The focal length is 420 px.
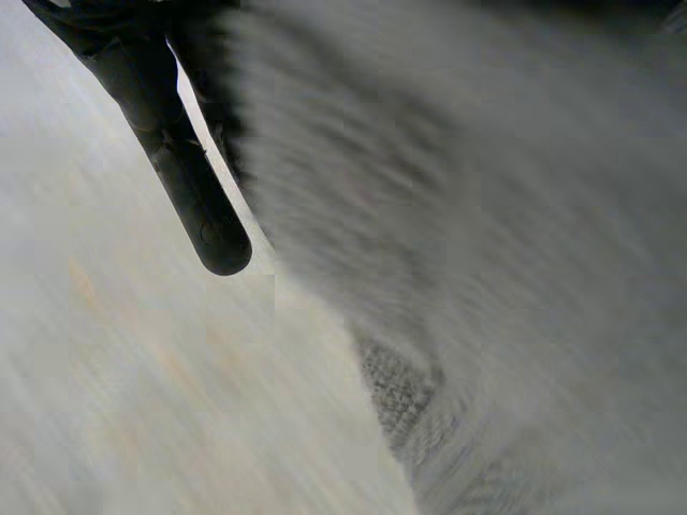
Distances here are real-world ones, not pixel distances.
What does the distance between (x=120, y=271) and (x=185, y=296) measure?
0.092 meters

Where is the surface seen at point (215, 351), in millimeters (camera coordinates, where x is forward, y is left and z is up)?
(509, 156, -109)

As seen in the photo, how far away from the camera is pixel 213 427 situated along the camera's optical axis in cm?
48.3

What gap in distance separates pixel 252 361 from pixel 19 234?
35.6 cm

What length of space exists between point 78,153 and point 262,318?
1.167 ft

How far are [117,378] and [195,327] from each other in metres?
0.106

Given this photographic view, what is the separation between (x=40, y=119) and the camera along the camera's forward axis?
1.974ft

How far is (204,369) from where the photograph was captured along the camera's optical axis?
0.503m

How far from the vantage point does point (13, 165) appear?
0.579 meters

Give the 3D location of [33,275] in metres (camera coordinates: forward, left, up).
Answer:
(0.534, 0.397, -0.018)

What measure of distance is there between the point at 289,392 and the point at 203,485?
136mm

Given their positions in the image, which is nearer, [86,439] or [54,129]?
[86,439]

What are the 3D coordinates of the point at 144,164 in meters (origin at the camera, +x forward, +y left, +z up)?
(0.580, 0.277, 0.134)

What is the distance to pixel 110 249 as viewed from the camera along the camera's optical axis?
0.546m

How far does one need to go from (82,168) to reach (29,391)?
0.295 m

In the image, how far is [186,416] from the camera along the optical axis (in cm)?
48.6

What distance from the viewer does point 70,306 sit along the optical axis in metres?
0.523

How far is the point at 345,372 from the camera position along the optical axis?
506 millimetres

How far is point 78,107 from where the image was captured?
1.996 feet

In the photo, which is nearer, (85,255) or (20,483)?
(20,483)

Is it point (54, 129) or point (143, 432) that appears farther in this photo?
point (54, 129)
